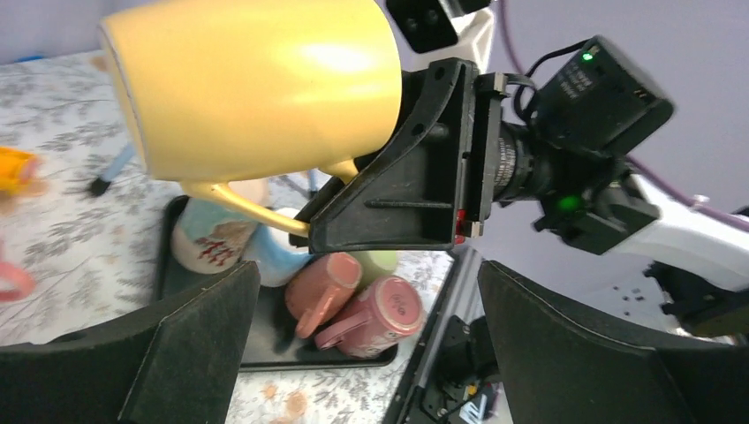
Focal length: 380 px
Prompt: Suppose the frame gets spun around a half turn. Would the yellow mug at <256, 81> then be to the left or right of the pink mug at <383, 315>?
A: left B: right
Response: B

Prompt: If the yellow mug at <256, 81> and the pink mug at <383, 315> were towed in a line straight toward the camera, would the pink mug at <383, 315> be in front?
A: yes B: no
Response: B

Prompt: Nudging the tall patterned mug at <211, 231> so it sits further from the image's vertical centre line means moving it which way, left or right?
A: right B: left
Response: B

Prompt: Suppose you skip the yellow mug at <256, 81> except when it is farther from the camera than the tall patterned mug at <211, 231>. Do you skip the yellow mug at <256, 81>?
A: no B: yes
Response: B

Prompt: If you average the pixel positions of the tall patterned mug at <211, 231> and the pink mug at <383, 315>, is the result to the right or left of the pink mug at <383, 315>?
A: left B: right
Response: A

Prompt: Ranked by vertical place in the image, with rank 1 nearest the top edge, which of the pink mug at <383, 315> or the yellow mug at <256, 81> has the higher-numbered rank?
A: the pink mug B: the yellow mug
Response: A

